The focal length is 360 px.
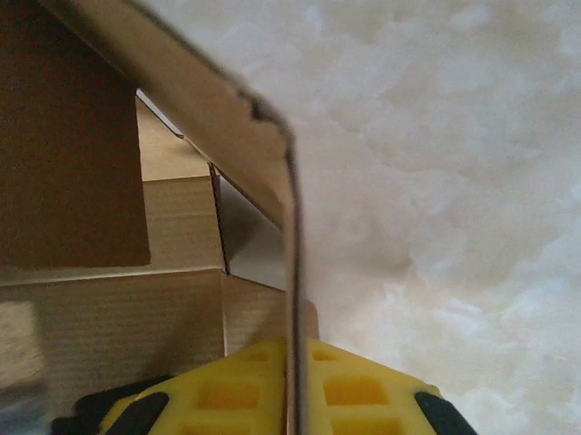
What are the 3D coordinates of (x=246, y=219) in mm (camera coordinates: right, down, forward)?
(-23, -1, 188)

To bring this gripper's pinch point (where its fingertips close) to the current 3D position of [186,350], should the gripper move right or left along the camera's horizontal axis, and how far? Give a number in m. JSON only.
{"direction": "left", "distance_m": 0.061}

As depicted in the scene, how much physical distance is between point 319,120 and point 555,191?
11.5 centimetres

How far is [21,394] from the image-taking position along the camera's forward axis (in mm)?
204

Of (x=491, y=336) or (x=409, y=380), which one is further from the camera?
(x=491, y=336)

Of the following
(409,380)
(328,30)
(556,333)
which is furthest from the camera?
(328,30)

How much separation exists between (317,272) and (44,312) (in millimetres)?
164

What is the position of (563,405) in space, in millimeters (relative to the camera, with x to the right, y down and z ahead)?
(115, 78, 149)

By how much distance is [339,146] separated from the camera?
182mm

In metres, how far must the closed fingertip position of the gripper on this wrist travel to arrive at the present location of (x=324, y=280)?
0.082

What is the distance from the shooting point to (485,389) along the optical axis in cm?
15.5

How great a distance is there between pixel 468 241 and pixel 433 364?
58 mm

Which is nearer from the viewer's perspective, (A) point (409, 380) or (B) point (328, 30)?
(A) point (409, 380)

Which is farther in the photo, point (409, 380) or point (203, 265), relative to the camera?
point (203, 265)

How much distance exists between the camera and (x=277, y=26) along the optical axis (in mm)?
197

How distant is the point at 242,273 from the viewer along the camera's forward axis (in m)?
0.187

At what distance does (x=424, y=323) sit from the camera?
16.3 centimetres

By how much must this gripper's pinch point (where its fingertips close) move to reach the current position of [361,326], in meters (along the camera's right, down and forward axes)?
(0.033, 0.014, 0.075)

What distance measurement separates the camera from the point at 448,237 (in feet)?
0.545

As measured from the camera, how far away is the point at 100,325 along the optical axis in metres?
0.209

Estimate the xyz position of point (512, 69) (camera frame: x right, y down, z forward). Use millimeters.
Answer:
(107, -74, 171)

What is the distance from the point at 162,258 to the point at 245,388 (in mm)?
154

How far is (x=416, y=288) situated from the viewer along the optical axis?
0.166m

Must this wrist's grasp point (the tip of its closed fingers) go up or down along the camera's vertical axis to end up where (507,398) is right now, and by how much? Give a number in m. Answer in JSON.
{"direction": "down", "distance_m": 0.041}

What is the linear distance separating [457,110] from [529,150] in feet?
0.123

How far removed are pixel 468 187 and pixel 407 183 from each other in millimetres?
28

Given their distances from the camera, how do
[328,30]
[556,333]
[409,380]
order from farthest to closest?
1. [328,30]
2. [556,333]
3. [409,380]
